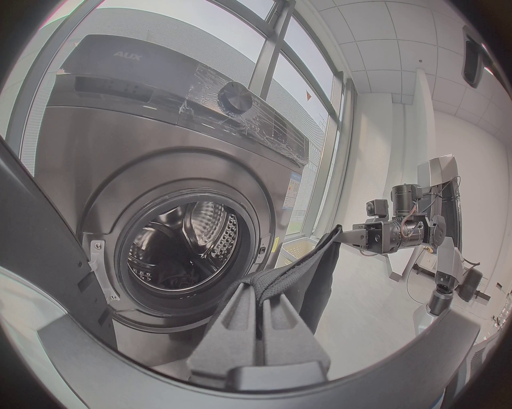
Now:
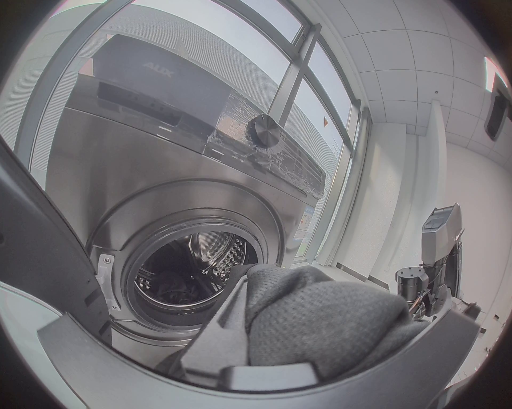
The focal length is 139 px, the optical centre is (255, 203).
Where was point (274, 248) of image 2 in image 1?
[265, 219]
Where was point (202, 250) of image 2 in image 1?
[198, 235]
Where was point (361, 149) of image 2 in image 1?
[347, 121]
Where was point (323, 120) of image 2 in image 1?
[306, 94]
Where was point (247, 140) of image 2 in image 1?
[219, 107]
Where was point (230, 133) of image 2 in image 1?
[201, 102]
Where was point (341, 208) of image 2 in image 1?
[333, 180]
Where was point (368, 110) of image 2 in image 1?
[351, 81]
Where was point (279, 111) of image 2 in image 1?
[259, 88]
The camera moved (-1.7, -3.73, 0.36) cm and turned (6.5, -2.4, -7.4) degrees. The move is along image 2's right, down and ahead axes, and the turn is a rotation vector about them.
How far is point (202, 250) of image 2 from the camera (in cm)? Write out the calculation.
Match in image 1: (198, 235)
Lens distortion: small
Corrected for the turn = (198, 235) rotated by (-6.5, 2.4, 7.4) degrees = (198, 244)
Shift in y = 244 - 250 = -6 px, too small to triangulate
Estimated depth ≈ 55.9 cm
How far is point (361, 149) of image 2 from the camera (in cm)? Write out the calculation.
Match in image 1: (347, 121)
Lens distortion: too large to triangulate
Estimated depth ≈ 192.9 cm
